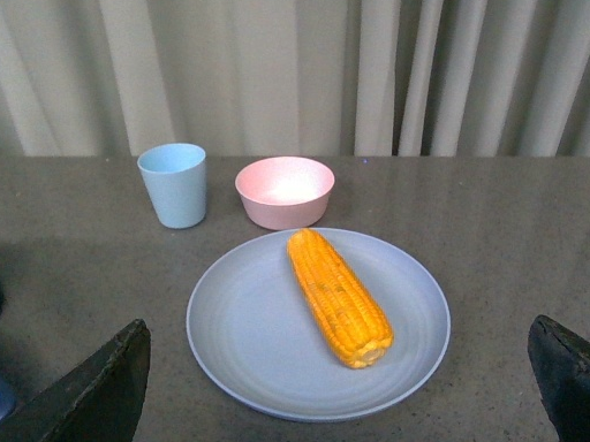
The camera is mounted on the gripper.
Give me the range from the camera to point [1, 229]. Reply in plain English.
From the viewpoint of this photo, point [1, 229] is 22.1 in away.
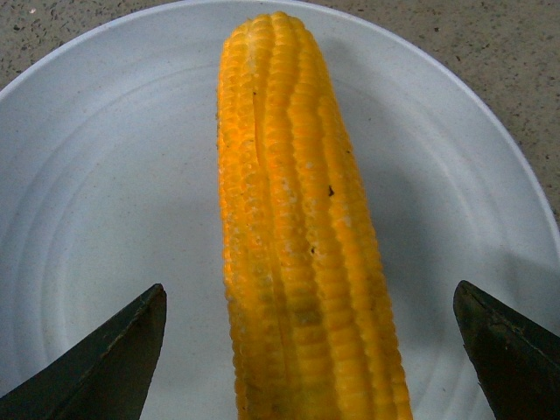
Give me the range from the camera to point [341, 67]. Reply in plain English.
From the viewpoint of this photo, point [341, 67] is 5.9 in away.
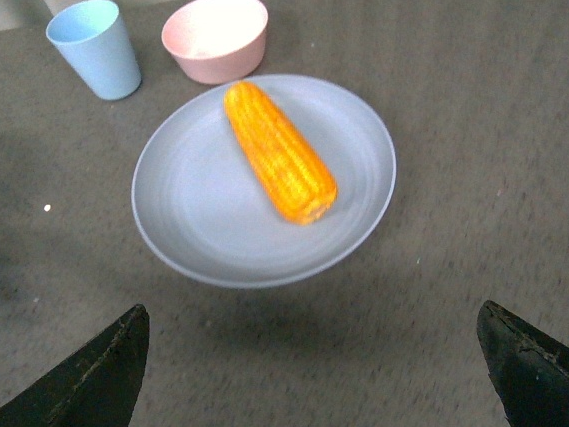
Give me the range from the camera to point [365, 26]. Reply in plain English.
From the viewpoint of this photo, point [365, 26] is 19.0 in away.
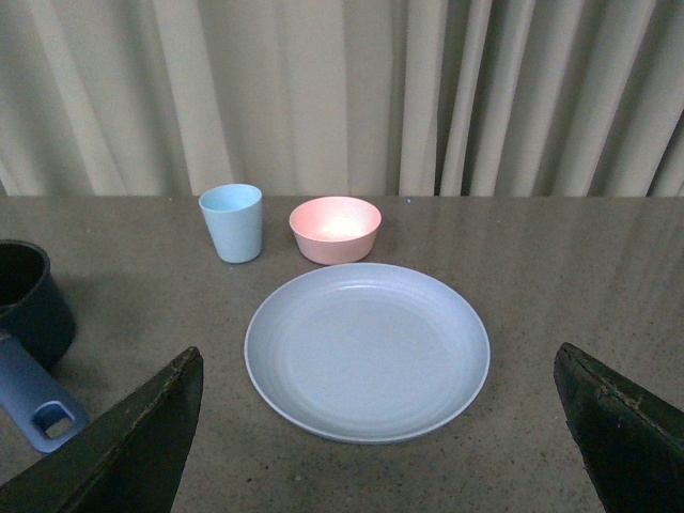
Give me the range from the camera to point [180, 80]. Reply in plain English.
From the viewpoint of this photo, point [180, 80] is 24.1 in away.
